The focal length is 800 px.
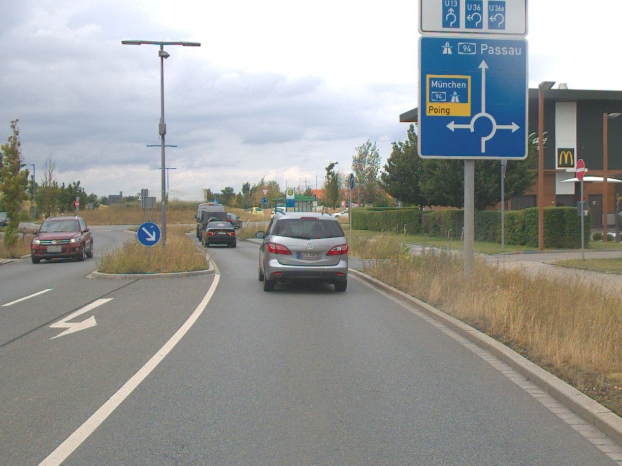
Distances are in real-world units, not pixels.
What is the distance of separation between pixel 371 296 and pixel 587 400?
973 cm

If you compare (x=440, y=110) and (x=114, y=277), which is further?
(x=114, y=277)

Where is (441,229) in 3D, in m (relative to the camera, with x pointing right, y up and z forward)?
(7.23, 0.20, 43.43)

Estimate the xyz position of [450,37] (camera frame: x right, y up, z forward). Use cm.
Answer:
(312, 419, 1759)

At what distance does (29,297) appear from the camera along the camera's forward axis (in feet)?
53.4

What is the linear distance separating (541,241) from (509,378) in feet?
72.9

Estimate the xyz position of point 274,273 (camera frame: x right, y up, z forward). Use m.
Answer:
(-0.70, -0.75, 15.65)

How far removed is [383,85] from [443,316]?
23.1 ft

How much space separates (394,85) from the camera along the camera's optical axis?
57.7 ft

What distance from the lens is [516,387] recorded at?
7.26 meters

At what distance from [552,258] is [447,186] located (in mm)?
12613

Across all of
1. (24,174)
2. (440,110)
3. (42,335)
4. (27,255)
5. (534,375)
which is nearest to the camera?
(534,375)

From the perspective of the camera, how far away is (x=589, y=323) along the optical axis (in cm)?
962

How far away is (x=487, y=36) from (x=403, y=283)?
5.58 meters

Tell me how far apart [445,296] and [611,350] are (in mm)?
5733

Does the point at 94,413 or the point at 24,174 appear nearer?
the point at 94,413

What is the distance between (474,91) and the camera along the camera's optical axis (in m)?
17.5

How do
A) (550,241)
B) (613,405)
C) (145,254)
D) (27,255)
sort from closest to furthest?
(613,405) → (145,254) → (550,241) → (27,255)

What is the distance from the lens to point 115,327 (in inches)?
451

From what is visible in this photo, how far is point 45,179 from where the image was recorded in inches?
2125

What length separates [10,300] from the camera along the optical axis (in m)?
15.8

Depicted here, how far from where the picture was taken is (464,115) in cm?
1745

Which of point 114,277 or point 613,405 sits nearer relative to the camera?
point 613,405
